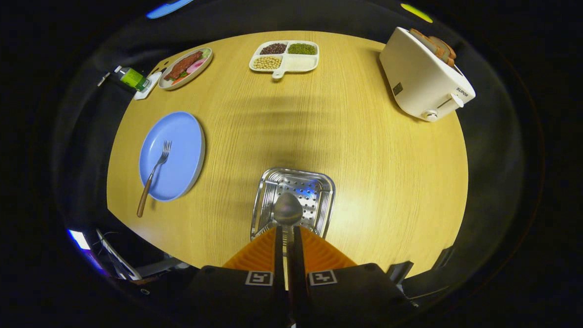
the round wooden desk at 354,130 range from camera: 26 cm
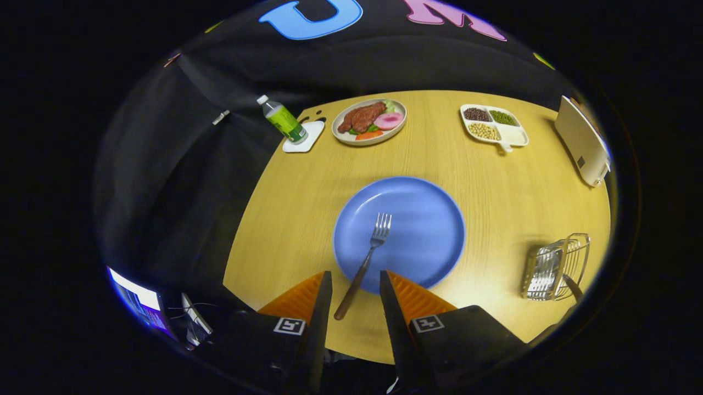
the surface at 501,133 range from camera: 26 cm
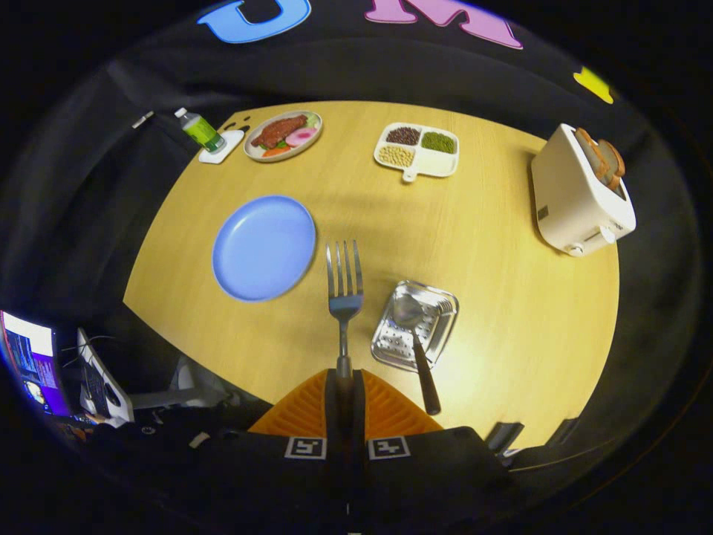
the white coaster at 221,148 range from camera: 53 cm
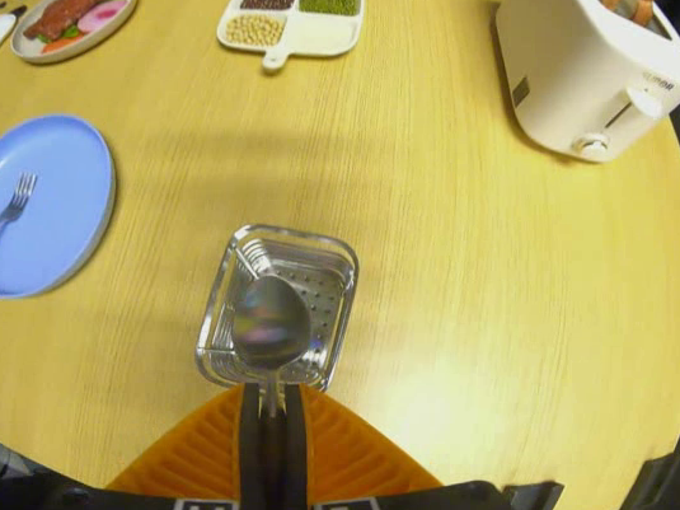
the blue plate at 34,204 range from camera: 32 cm
